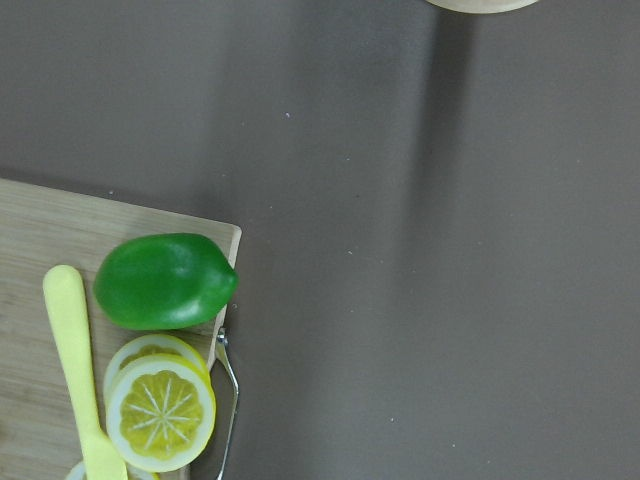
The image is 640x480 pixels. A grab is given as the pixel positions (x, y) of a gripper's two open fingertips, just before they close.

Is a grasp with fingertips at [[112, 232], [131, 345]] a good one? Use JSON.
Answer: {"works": true}

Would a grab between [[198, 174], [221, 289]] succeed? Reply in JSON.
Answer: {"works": false, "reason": "finger_hits_object"}

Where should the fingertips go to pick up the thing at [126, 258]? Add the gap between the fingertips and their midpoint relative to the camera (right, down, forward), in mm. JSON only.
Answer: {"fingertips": [[166, 216], [184, 345]], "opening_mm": 70, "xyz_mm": [-78, 22, 248]}

